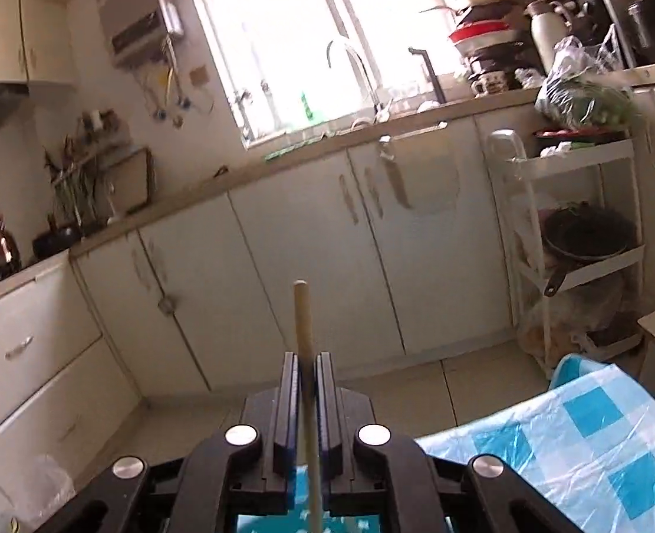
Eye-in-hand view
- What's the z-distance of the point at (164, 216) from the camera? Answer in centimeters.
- 112.8 centimeters
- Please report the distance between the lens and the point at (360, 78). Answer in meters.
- 1.448 meters
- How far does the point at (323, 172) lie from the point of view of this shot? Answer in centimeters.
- 104.4 centimeters
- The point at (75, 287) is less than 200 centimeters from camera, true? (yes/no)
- yes
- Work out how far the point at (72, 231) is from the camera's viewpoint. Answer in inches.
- 51.5 inches
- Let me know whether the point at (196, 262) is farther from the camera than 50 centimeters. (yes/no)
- yes
